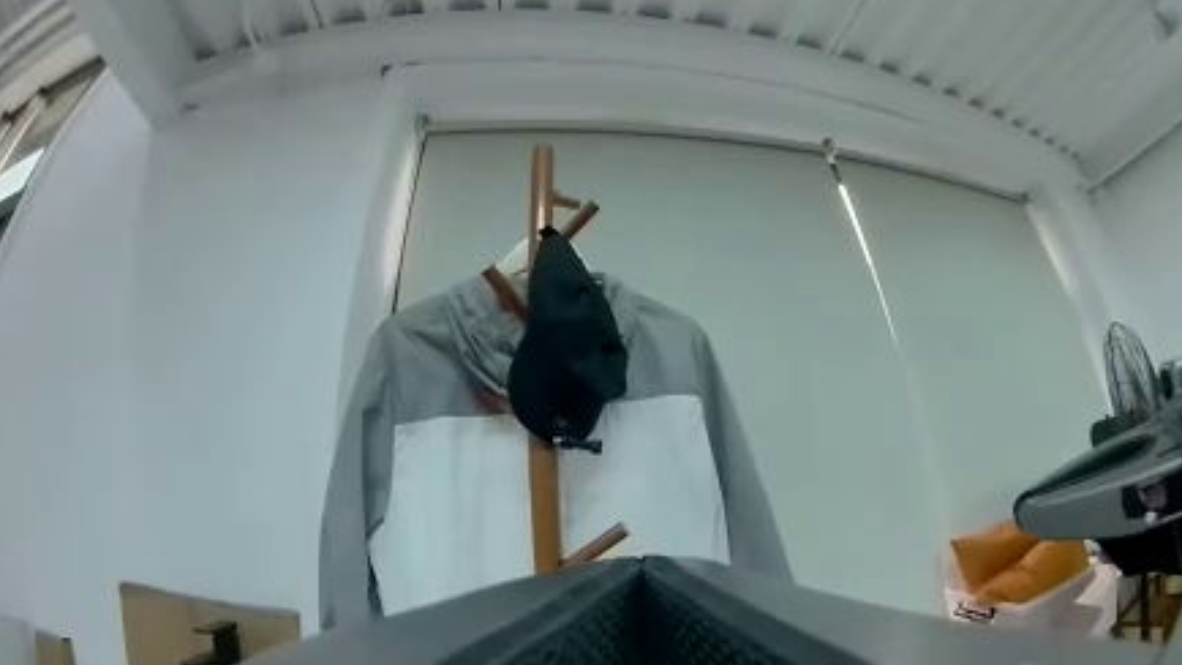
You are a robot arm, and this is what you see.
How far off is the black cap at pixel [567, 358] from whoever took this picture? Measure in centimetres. 42.9 centimetres
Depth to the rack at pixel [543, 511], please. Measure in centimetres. 42.6 centimetres
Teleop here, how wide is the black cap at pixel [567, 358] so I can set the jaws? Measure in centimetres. 11.8 centimetres
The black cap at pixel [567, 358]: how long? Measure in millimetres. 189 millimetres
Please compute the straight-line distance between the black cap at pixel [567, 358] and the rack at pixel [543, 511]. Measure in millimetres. 169 millimetres
